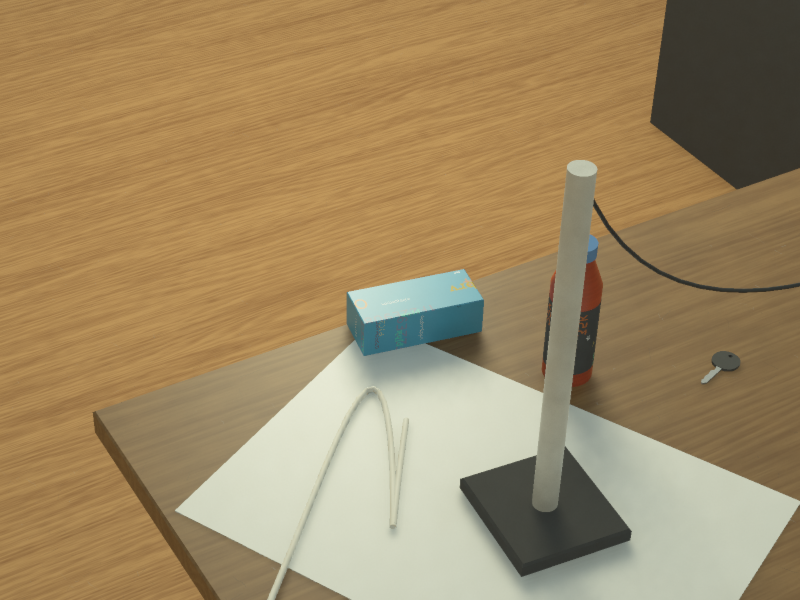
Compute the norm of the vector from the box at x=414, y=312 to the key at x=722, y=364.
About 0.30 m

Which of the key at x=722, y=364 and the surface at x=156, y=377 is the camera farther from?
The surface at x=156, y=377

Depth to the box at x=414, y=312, please.
About 1.60 m

Which is nearer to the camera, would you say: the surface at x=65, y=590 or the surface at x=54, y=100?
The surface at x=65, y=590

Report the depth value at the surface at x=551, y=198.
About 3.38 m

which one closer to camera, the surface at x=593, y=323 or the surface at x=262, y=169?
The surface at x=593, y=323

